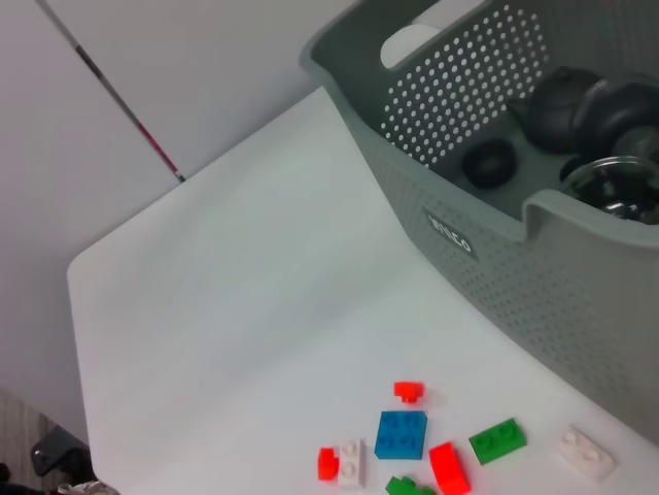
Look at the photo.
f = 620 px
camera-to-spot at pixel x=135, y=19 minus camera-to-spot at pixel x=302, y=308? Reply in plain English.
It's 6.5 inches farther away.
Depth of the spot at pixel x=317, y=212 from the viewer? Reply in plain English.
Roughly 25.6 inches from the viewpoint.
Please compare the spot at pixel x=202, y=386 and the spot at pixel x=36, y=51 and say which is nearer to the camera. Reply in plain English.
The spot at pixel x=202, y=386 is the nearer one.
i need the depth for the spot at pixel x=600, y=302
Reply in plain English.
I'd say 11.0 inches.
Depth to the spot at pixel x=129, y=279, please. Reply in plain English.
It's roughly 28.8 inches from the lens.
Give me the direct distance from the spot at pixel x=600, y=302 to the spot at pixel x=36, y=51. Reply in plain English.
My estimate is 26.1 inches.
